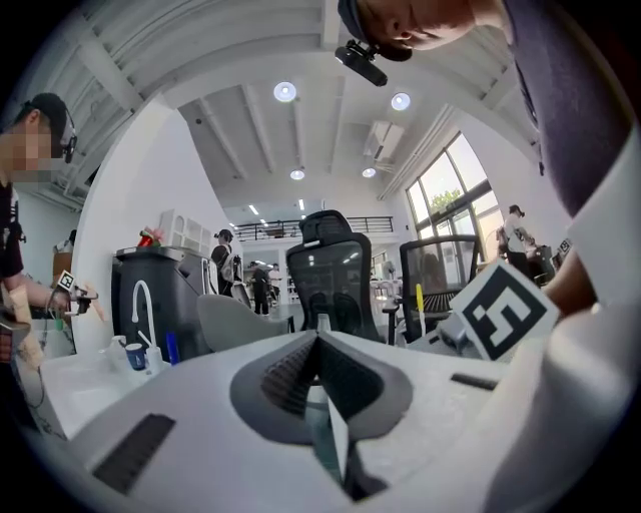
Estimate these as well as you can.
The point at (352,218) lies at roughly 6.22 m from the camera.
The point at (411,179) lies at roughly 4.82 m from the camera.
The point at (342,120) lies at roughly 3.78 m from the camera.
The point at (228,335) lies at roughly 0.52 m from the camera.
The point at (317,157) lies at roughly 5.32 m from the camera.
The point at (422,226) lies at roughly 4.93 m from the camera.
